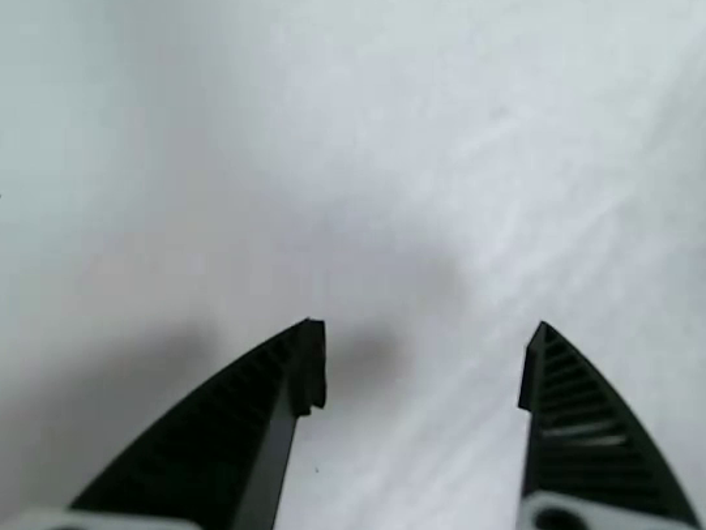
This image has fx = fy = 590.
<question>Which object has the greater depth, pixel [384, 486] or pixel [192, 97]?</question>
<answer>pixel [192, 97]</answer>
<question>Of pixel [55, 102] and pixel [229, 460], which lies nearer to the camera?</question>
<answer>pixel [229, 460]</answer>
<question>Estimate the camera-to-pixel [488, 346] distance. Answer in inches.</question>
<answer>6.0</answer>
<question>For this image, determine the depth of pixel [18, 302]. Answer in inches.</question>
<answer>6.0</answer>
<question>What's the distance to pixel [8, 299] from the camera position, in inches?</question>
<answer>6.0</answer>
